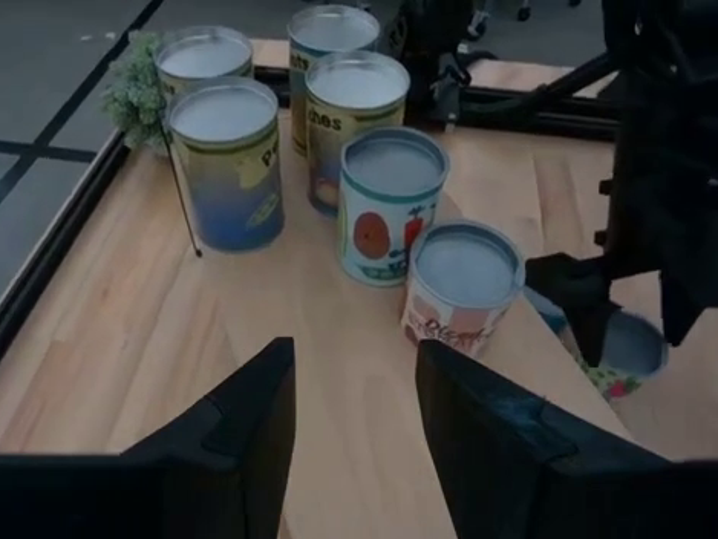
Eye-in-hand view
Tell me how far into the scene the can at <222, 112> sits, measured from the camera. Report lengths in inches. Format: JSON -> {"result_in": 11.8}
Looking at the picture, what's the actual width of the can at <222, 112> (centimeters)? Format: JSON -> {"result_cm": 5.9}
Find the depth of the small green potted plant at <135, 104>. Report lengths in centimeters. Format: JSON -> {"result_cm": 55.0}
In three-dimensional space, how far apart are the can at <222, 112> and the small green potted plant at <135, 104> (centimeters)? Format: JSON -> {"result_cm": 30.7}
